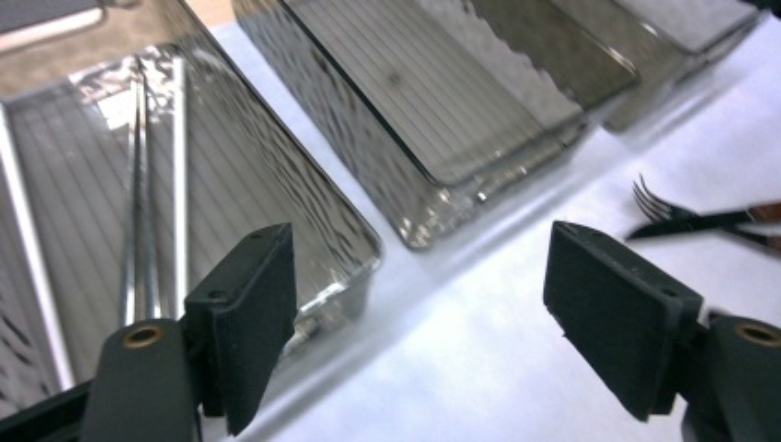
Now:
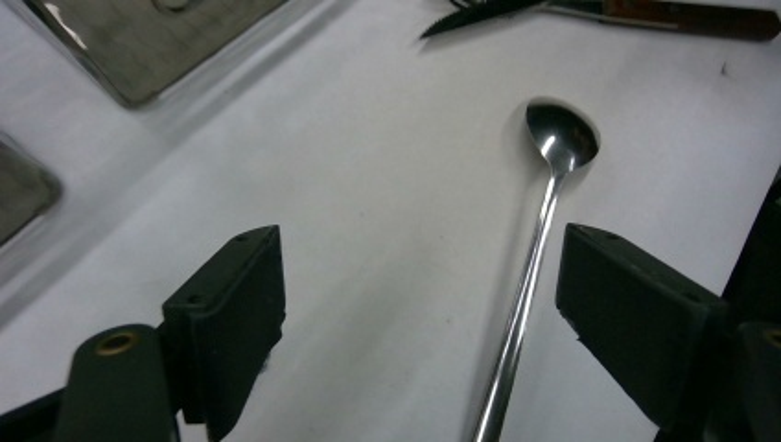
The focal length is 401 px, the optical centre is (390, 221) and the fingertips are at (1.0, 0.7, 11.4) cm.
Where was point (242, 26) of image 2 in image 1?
[495, 205]
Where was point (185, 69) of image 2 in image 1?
[454, 229]
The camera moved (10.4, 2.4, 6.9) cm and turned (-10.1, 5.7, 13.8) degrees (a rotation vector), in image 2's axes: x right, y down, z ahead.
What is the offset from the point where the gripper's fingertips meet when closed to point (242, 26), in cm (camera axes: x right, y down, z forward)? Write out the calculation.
In image 1: (495, 205)
Lens distortion: small
With the camera's turn undone = (495, 205) rotated by (10.1, -5.7, -13.8) degrees = (441, 114)
Disparity in x = 441 - 242 = 199 px
Pixels from centre = 441 - 390 = 51 px
Depth = (focal length · move right - pixels from centre · move ahead) / disparity = (401 · 10.4 - 51 · 6.9) / 199 = (4170.4 - 351.9) / 199 = 3818.5 / 199 = 19.2 cm
Right of the camera = (x - centre x) · depth / focal length = (242 - 390) · 19.2 / 401 = -7.1 cm
Down from the camera = (y - centre y) · depth / focal length = (26 - 221) · 19.2 / 401 = -9.3 cm
From the fingertips = (right, down, depth) - fingertips = (-7.1, -9.3, 19.2) - (1.0, 0.7, 11.4) = (-8.1, -10.0, 7.8) cm
Between the fingers? no
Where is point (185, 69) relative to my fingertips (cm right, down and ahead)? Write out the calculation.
In image 1: (454, 229)
Lens distortion: small
With the camera's turn undone = (454, 229) rotated by (10.1, -5.7, -13.8) degrees = (406, 148)
Disparity in x = 406 - 185 = 221 px
Pixels from centre = 406 - 390 = 16 px
Depth = (focal length · move right - pixels from centre · move ahead) / disparity = (401 · 10.4 - 16 · 6.9) / 221 = (4170.4 - 110.4) / 221 = 4060 / 221 = 18.4 cm
Right of the camera ≈ -9.5 cm
Down from the camera ≈ -7.1 cm
From the fingertips = (right, down, depth) - fingertips = (-9.5, -7.1, 18.4) - (1.0, 0.7, 11.4) = (-10.5, -7.8, 7.0) cm
Between the fingers? no
